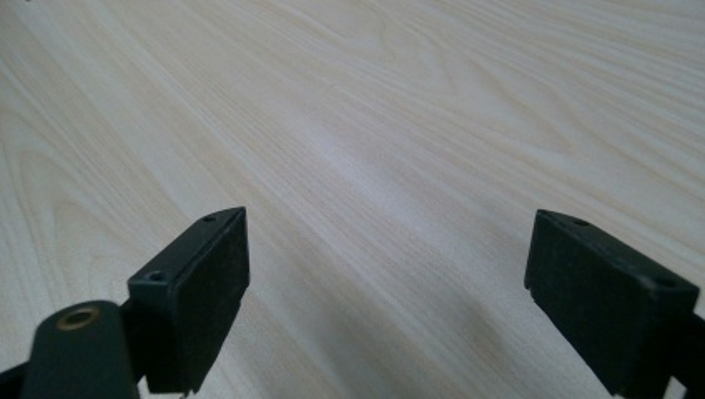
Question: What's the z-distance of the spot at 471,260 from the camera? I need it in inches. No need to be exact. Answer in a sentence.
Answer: Relative to the camera, the spot at 471,260 sits at a depth of 5 inches.

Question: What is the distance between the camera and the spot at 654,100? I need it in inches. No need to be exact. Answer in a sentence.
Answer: Along the camera's viewing axis, the spot at 654,100 is 6 inches out.

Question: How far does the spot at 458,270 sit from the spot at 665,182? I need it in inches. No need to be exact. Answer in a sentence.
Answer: The segment joining the spot at 665,182 and the spot at 458,270 has a length of 4 inches.

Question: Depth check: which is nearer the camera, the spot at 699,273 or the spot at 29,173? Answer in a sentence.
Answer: Between the spot at 699,273 and the spot at 29,173, the one more in the foreground is the spot at 699,273.

